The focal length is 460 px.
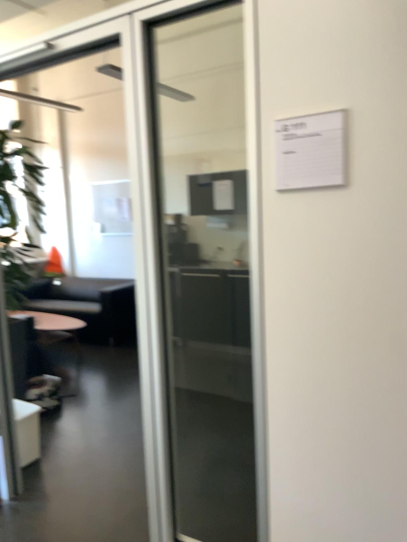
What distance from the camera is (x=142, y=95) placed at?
1.64 metres

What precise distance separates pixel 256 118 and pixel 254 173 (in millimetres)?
168

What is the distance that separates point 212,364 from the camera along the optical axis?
4316 millimetres

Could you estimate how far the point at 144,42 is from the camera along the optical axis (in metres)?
1.62

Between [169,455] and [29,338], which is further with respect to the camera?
[29,338]

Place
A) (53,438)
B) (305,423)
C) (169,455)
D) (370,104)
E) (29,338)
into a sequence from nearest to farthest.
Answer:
(370,104) → (305,423) → (169,455) → (53,438) → (29,338)

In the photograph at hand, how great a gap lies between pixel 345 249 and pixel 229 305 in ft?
10.9

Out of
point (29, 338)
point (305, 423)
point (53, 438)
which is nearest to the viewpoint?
point (305, 423)

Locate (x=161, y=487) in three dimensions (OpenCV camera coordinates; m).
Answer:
(-0.17, 0.86, 1.82)

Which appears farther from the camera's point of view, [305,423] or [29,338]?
[29,338]

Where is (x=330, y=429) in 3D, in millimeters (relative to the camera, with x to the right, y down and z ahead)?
(393, 500, 1427)

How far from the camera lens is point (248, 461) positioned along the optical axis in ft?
8.66

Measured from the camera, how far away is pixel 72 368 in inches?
171

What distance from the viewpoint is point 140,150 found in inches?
66.7

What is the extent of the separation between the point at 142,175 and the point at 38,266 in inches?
74.2

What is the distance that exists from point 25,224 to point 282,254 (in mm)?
2305

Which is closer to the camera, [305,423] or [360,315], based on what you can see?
[360,315]

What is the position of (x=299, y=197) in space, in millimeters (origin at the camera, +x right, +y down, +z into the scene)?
(287, -220, 1391)

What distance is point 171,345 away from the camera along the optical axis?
178cm

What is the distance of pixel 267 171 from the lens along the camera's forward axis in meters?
1.42

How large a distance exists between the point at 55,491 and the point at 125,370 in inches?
76.3

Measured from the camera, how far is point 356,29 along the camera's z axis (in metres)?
1.25

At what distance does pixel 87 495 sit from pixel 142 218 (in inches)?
61.6
